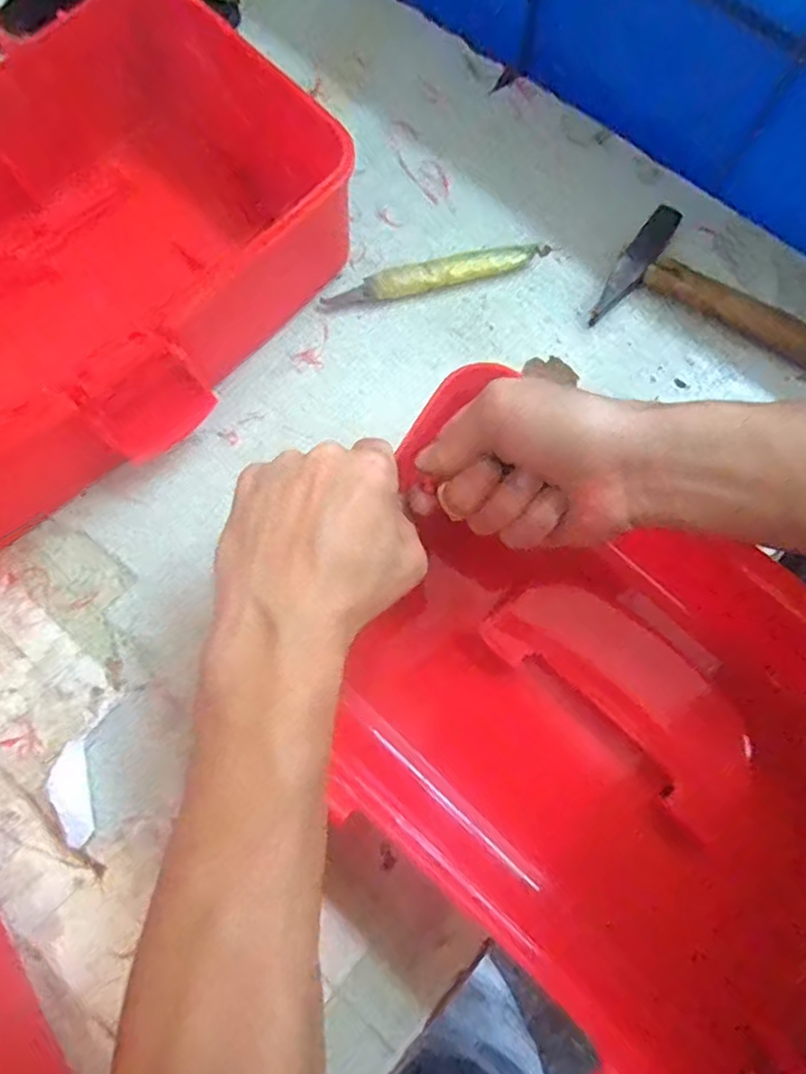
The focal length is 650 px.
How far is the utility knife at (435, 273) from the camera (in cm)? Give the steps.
Opposite edges: (321, 300), (551, 250)
Actual size across the view ≈ 15.1 cm
Apparent size = √((551 − 321)² + (300 − 250)²) = 235 px
Distance from the camera = focal length × actual size ÷ apparent size = 650 × 15.1 ÷ 235 = 41.8 cm
